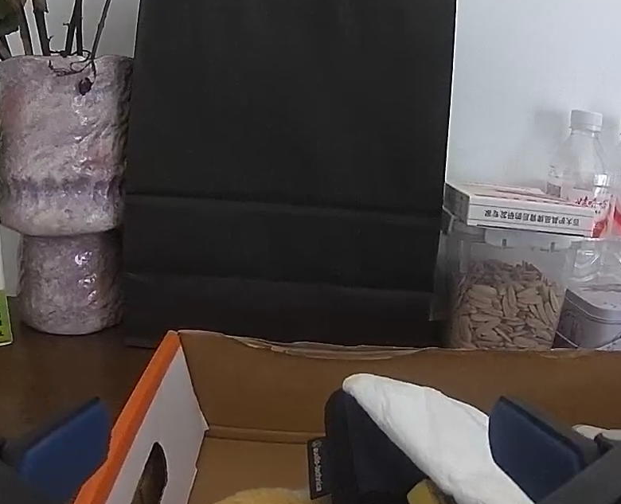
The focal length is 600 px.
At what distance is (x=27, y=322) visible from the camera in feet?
1.636

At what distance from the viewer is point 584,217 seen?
0.400 metres

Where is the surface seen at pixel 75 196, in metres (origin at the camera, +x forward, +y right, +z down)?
(0.457, -0.191, -0.046)

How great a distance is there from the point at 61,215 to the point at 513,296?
1.241 feet

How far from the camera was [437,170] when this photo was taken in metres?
0.454

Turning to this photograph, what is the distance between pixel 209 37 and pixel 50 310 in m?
0.270

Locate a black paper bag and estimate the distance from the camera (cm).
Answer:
[289,162], 46.1 cm

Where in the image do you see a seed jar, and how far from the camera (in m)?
(504,288), 0.477 m

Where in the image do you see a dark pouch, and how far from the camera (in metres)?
(351, 463), 0.211 metres

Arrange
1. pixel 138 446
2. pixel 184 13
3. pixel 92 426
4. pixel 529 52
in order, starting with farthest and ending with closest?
1. pixel 529 52
2. pixel 184 13
3. pixel 138 446
4. pixel 92 426

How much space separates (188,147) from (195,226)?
6.3 centimetres

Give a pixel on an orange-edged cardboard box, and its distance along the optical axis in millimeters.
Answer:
[157,400], 282 millimeters

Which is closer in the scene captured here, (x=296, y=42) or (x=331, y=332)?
(x=296, y=42)

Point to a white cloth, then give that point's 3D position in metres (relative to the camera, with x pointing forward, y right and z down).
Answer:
[431, 439], at (0.203, 0.043, 0.067)

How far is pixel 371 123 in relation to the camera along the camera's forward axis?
45.1 cm

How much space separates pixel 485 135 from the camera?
567 millimetres

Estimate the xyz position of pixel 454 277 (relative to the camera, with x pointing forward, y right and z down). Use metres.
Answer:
(0.499, 0.123, 0.022)

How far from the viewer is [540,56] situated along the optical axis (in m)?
0.547

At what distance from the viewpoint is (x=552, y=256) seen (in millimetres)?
467

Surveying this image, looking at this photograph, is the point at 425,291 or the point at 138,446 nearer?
the point at 138,446

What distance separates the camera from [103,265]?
49.9 centimetres

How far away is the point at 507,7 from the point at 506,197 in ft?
0.797
